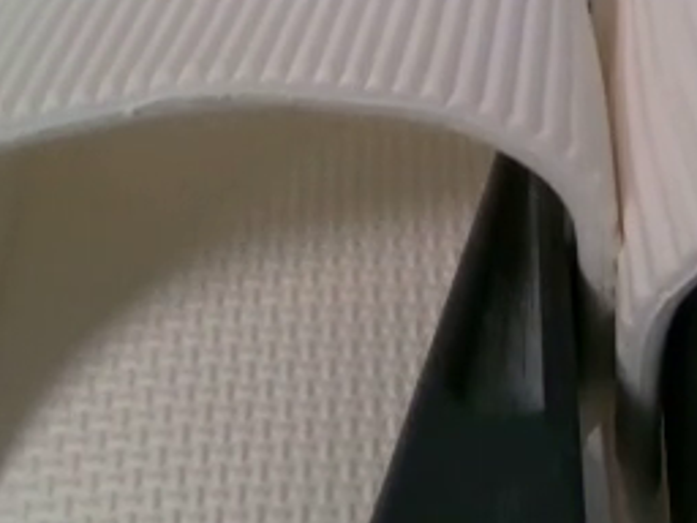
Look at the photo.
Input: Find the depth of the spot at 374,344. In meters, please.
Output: 0.138 m
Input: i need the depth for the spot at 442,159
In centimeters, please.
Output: 14.4 cm
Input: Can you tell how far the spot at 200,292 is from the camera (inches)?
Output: 5.8 in
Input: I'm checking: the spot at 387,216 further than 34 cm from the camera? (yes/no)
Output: no
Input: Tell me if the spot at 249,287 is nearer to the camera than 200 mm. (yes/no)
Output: yes
